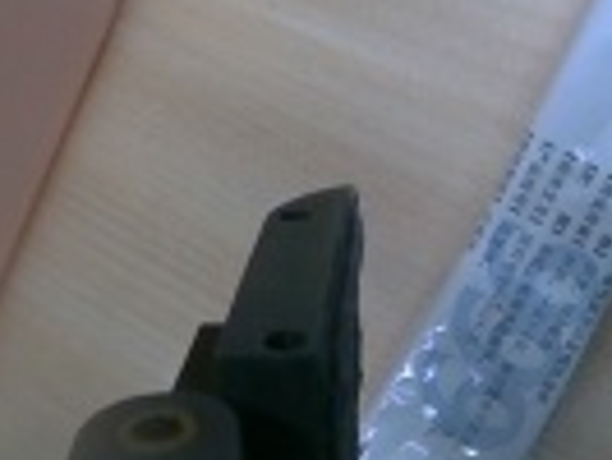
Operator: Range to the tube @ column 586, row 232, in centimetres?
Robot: About 10.5 cm from the camera.
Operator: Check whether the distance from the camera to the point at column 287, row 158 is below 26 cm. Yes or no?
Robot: yes
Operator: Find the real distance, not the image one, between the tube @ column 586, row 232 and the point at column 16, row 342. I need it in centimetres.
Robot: That's roughly 10.7 cm.
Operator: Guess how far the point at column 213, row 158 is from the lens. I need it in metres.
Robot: I'd say 0.159 m.
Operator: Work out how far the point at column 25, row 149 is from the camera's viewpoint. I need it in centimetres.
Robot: Looks like 15.8 cm.
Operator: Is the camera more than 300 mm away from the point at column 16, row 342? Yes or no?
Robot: no
